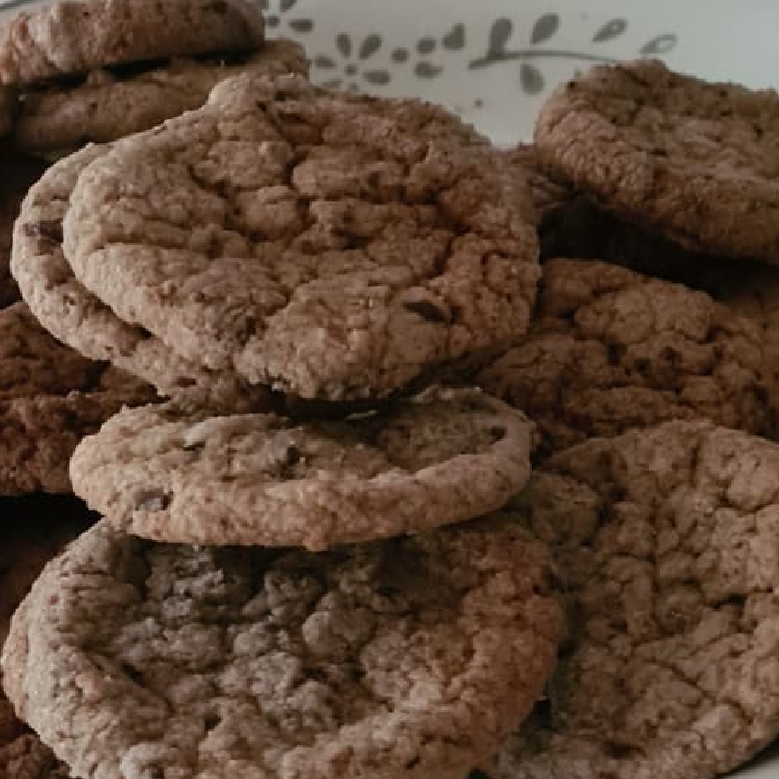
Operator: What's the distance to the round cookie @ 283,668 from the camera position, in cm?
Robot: 33.6 centimetres.
